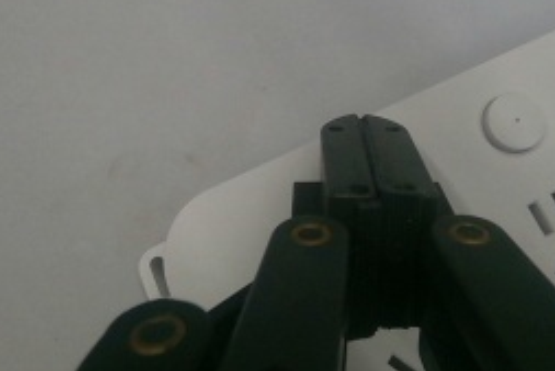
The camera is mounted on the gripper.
To pick up the round button near [512, 119], how wide is it across? I need it in metres. Leave out the unit.

0.014

What's the distance to the round button near [512, 119] from the camera position? I need it in metres. Leave out the unit.

0.114

